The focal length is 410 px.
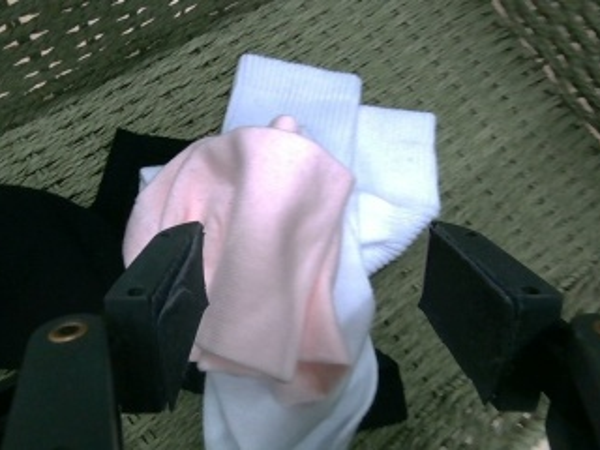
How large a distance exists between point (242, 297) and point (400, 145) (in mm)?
138

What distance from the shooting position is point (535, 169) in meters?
0.259

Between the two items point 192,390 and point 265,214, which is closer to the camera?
point 265,214

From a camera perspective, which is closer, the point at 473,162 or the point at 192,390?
the point at 192,390

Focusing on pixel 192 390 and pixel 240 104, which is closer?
pixel 192 390

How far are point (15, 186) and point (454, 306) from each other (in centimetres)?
18.4

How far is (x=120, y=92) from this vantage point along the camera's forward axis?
0.214 meters

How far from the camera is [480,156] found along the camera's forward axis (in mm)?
253

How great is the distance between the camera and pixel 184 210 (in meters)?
0.161

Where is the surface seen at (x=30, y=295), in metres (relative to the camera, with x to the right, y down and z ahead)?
(-0.120, 0.031, 0.173)

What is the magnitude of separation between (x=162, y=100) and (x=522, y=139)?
21.9 centimetres

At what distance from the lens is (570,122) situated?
0.273 meters

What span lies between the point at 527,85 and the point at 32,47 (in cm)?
28.7

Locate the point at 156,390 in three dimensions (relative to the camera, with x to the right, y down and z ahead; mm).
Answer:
(-26, 30, 71)

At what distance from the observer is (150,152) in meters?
0.202

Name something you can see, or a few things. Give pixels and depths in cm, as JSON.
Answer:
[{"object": "pale pink sock", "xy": [270, 244], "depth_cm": 14.2}, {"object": "black sock", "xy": [0, 254], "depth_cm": 17.2}]

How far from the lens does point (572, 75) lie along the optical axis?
0.262m

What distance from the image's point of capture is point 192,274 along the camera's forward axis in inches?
3.49
